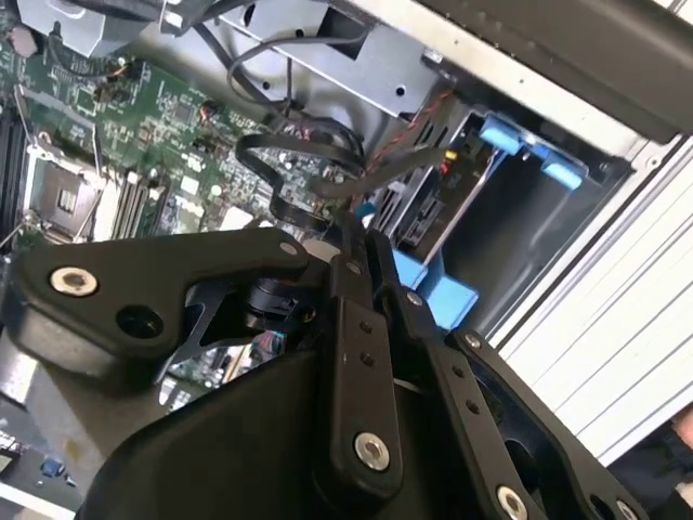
[request] I'm trying to figure out if the green board @ <120, 130> or the spot at <70, 463> is closer to the camera. Which? Answer in JSON.
[reply] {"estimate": "spot at <70, 463>"}
[request] How far are the spot at <116, 280> and the green board @ <120, 130> from each other, in millimeters? Roughly is fine. Answer in JSON.
[reply] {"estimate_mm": 325}
[request] Is it the spot at <630, 427> or the spot at <207, 282> that's closer to the camera? Answer in JSON.
[reply] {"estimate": "spot at <207, 282>"}
[request] Measure how far the spot at <70, 463> and the spot at <259, 476> are from each other. In millimeters, please. Roughly is fine. Answer in JSON.
[reply] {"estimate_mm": 29}
[request] Checking: how far is the spot at <419, 440> from my camera right now, in millimeters? Roughly is fine. Answer in JSON.
[reply] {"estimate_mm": 81}
[request] Checking: how far is the spot at <498, 337> from my camera right now, in millimeters? Roughly is fine. Answer in JSON.
[reply] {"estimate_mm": 211}
[request] Say the depth of the spot at <259, 476>. In millimeters, please. Roughly is fine. Answer in JSON.
[reply] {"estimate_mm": 62}
